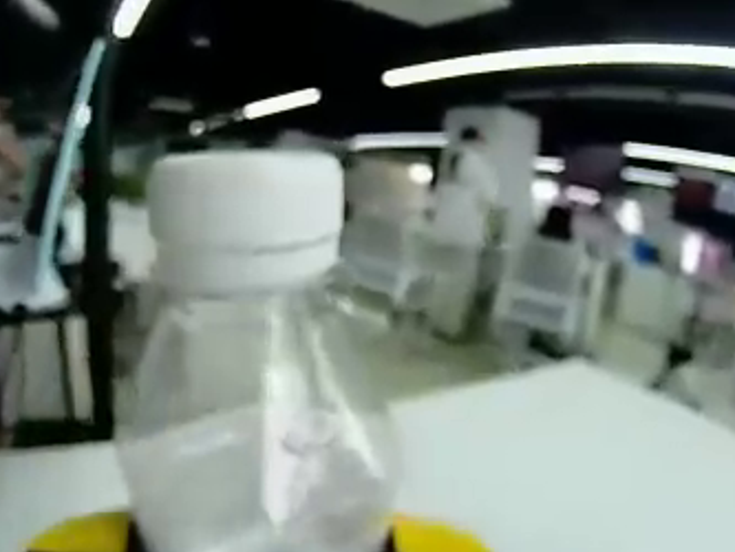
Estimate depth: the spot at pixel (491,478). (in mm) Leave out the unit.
443
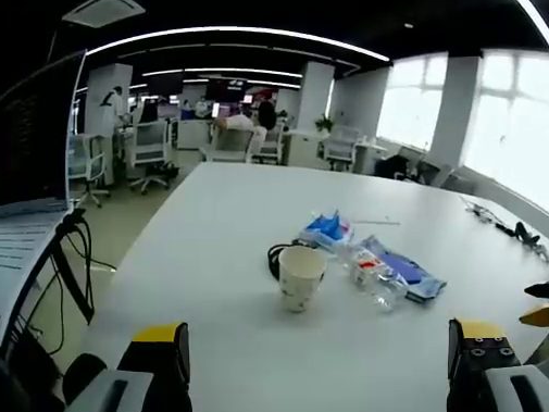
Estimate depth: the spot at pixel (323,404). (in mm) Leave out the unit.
182
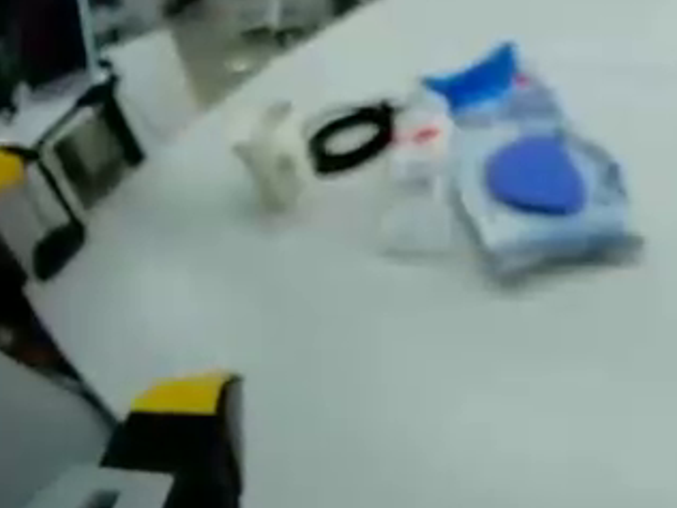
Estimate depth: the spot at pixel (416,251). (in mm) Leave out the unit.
336
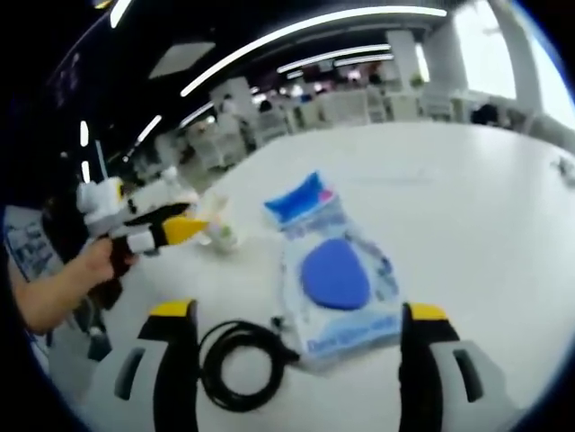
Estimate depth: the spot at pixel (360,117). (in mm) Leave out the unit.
1862
